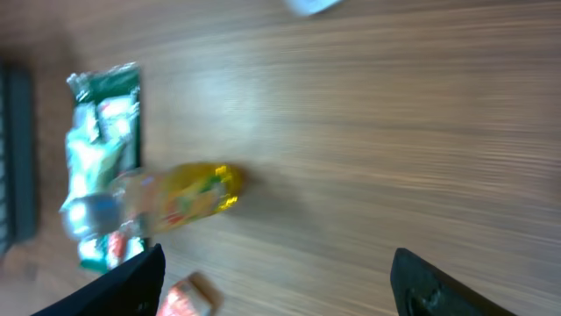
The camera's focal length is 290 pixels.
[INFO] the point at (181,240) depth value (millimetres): 370
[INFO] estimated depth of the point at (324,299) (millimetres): 291
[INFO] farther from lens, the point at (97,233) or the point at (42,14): point at (42,14)
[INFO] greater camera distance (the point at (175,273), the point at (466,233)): point at (175,273)
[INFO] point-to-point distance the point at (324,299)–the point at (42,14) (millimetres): 626
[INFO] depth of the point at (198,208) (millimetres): 273
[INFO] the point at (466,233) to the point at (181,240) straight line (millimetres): 317
